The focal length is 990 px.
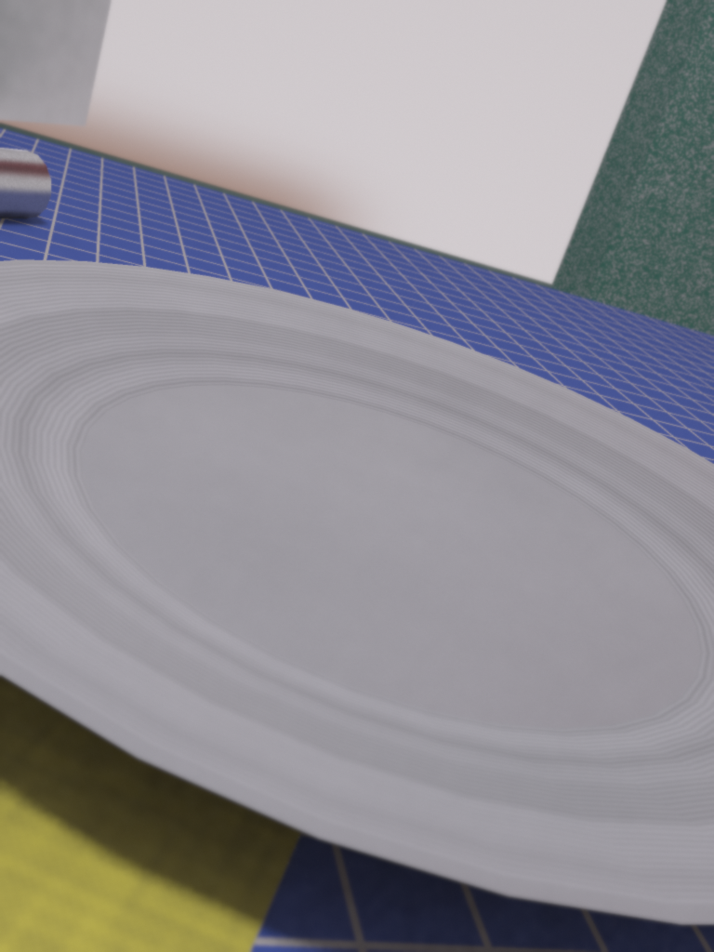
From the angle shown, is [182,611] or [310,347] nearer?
[182,611]

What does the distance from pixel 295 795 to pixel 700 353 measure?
59.2cm

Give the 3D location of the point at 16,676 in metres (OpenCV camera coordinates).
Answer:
(-0.042, 0.025, 0.124)

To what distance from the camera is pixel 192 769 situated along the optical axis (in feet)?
0.389

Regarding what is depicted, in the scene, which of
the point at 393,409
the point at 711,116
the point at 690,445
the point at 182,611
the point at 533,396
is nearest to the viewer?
the point at 182,611

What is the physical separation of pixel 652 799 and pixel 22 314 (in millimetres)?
193

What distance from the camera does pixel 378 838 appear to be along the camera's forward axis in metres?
0.118

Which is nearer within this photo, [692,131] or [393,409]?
[393,409]

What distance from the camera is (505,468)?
0.305m

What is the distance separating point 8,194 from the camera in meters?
0.383

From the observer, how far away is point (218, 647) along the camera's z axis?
6.47 inches

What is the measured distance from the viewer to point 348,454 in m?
0.273

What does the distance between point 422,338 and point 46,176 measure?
169 mm

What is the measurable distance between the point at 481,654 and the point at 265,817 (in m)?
0.067

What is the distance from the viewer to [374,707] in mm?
165

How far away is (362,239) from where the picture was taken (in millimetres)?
634

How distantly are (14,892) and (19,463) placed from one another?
9.9 cm

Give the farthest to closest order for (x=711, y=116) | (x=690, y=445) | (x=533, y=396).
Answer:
(x=711, y=116) → (x=690, y=445) → (x=533, y=396)

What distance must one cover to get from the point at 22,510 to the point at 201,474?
2.26 inches

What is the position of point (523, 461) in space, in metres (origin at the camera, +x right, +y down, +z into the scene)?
(0.053, -0.005, 0.312)

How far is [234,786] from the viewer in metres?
0.118

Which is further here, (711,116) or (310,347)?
(711,116)

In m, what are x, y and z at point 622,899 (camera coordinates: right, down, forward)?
(0.033, 0.052, 0.122)
